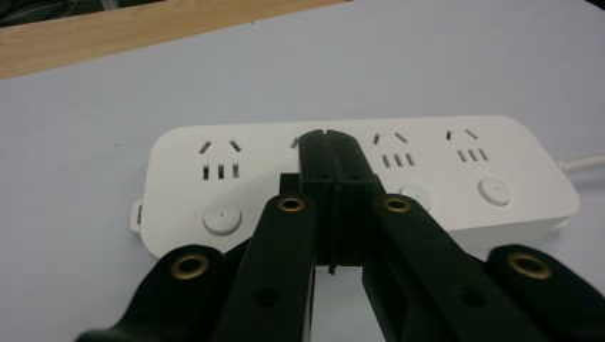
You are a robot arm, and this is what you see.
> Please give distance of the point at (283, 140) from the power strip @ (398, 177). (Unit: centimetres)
5.9
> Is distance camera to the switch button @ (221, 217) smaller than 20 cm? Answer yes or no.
yes
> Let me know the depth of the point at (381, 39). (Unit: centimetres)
27.9
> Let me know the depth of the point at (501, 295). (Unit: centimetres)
5.1
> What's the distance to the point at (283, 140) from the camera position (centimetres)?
15.3
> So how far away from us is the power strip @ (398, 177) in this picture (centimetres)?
14.8
